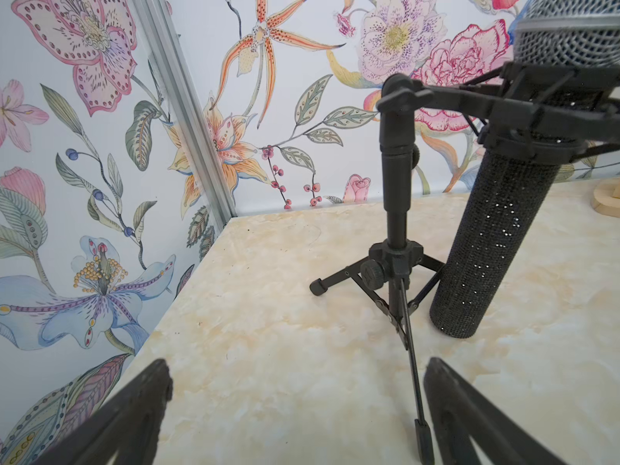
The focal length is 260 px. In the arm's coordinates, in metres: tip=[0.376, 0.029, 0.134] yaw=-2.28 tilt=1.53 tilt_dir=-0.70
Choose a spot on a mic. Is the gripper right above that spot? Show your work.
Mic: at (582, 34)
Where the gripper would land: below the picture
Gap right in the picture ≈ 0.141 m
Gap up in the picture ≈ 0.078 m
Picture right, in the arm's axes = (cos(yaw), sin(yaw)) = (cos(-2.28), sin(-2.28)) = (-0.651, -0.759)
Picture up, in the arm's axes = (-sin(yaw), cos(yaw)) = (0.759, -0.651)
Move = gap right × picture right + gap up × picture up = 0.141 × (-0.651, -0.759) + 0.078 × (0.759, -0.651) = (-0.033, -0.158) m
Goal = tip + move = (0.376, 0.029) + (-0.033, -0.158) = (0.343, -0.129) m
Distance to move = √((-0.033)² + (-0.158)²) = 0.161 m
Lined up (within 0.02 m)? 0.161 ≥ 0.02, so no
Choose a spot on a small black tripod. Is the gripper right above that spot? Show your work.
Small black tripod: at (393, 257)
Where the gripper would land: below the picture
Gap right in the picture ≈ 0.066 m
Gap up in the picture ≈ 0.101 m
Picture right, in the arm's axes = (cos(yaw), sin(yaw)) = (cos(-2.28), sin(-2.28)) = (-0.651, -0.759)
Picture up, in the arm's axes = (-sin(yaw), cos(yaw)) = (0.759, -0.651)
Move = gap right × picture right + gap up × picture up = 0.066 × (-0.651, -0.759) + 0.101 × (0.759, -0.651) = (0.034, -0.116) m
Goal = tip + move = (0.376, 0.029) + (0.034, -0.116) = (0.410, -0.087) m
Distance to move = √(0.034² + (-0.116)²) = 0.121 m
Lined up (within 0.02 m)? 0.121 ≥ 0.02, so no
